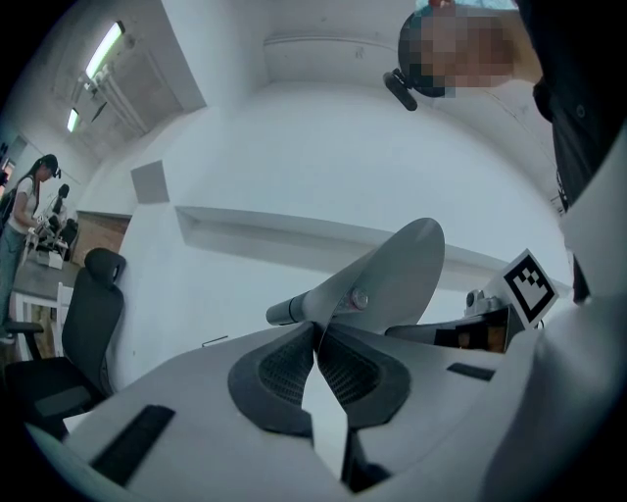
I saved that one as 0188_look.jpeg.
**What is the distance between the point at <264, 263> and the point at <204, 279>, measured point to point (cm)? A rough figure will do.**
Measured point to point, the point at <264, 263> and the point at <204, 279> are 32 centimeters apart.

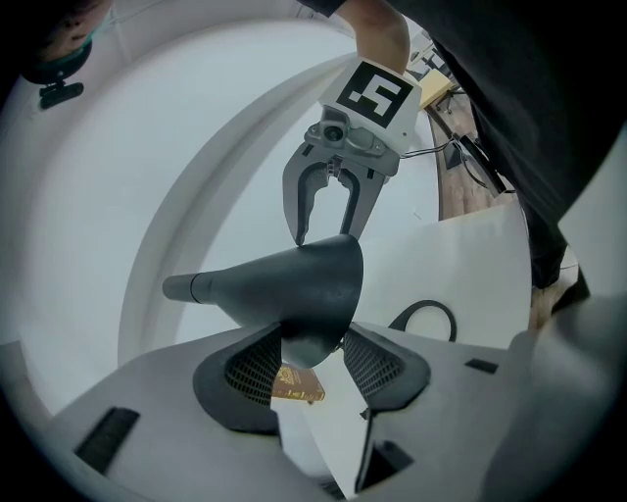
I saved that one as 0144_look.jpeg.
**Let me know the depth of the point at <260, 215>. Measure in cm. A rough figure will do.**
The range from the camera to the point at <260, 215> is 56 centimeters.

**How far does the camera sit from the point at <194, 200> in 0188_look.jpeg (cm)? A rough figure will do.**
The camera is separated from the point at <194, 200> in 0188_look.jpeg by 55 centimeters.

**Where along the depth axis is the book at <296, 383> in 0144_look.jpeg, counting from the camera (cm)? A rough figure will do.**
As far as I can tell, the book at <296, 383> in 0144_look.jpeg is 42 centimeters from the camera.

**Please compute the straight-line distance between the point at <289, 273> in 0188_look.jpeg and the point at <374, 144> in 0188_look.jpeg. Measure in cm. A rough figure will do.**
The point at <289, 273> in 0188_look.jpeg and the point at <374, 144> in 0188_look.jpeg are 76 centimeters apart.

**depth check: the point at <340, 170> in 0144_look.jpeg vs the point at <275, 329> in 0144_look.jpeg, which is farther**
Of the point at <340, 170> in 0144_look.jpeg and the point at <275, 329> in 0144_look.jpeg, the camera is farther from the point at <340, 170> in 0144_look.jpeg.

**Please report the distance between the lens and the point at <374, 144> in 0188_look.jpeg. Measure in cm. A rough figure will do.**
The depth of the point at <374, 144> in 0188_look.jpeg is 63 centimeters.

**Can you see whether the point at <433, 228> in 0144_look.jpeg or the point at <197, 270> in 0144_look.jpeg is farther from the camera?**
For the point at <433, 228> in 0144_look.jpeg versus the point at <197, 270> in 0144_look.jpeg, the deeper object is the point at <197, 270> in 0144_look.jpeg.

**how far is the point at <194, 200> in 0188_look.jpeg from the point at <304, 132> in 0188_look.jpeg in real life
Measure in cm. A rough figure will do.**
distance from the point at <304, 132> in 0188_look.jpeg to the point at <194, 200> in 0188_look.jpeg is roughly 65 centimeters

